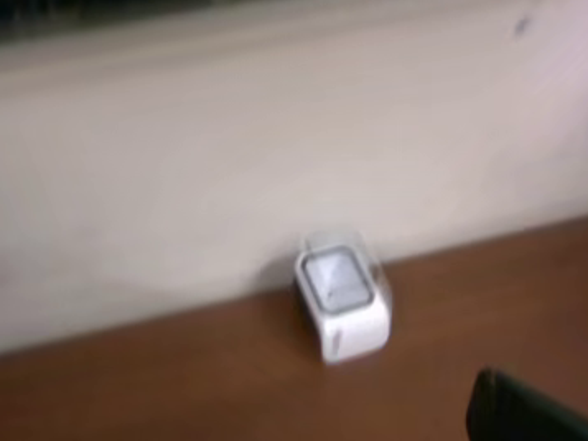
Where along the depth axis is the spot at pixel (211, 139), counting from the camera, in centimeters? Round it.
60 cm
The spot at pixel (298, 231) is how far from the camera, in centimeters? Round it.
73 cm
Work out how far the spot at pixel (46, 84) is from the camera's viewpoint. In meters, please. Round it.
0.50 m
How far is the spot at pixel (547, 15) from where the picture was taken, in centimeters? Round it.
65 cm
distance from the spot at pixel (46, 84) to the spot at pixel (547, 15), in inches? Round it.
22 in
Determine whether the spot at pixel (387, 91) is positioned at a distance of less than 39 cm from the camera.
nope
